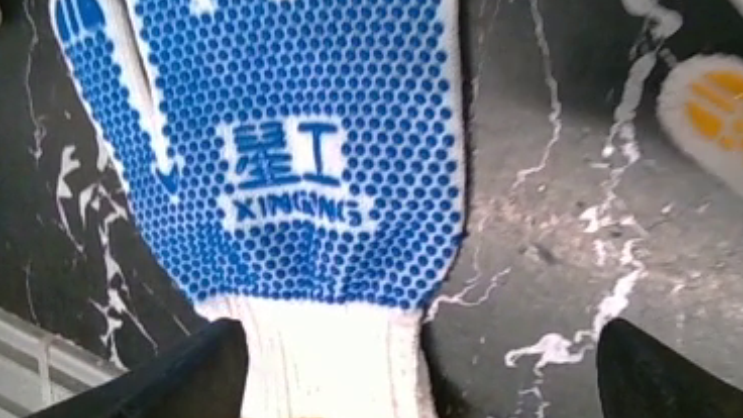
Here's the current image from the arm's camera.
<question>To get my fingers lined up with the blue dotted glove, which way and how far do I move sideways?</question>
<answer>left: 0.044 m</answer>
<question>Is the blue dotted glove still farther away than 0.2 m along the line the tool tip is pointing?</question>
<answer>no</answer>
